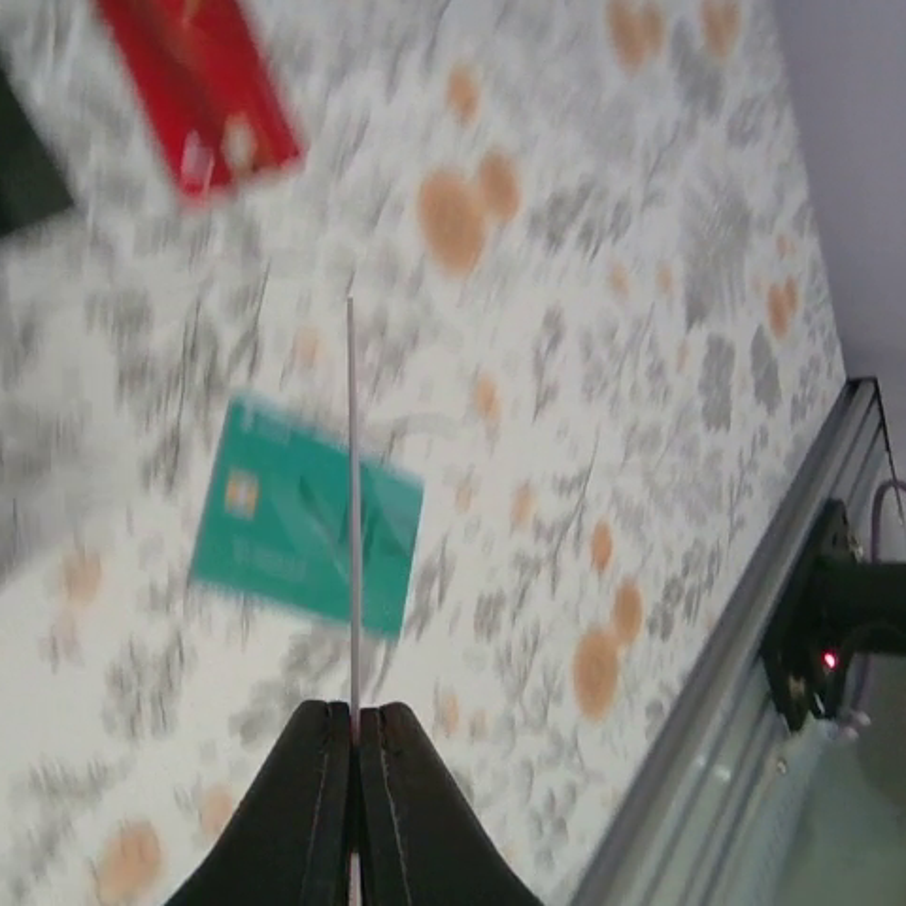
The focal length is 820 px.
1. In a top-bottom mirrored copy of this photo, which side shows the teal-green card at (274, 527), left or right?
Left.
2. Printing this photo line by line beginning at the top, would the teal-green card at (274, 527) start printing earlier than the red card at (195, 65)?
No.
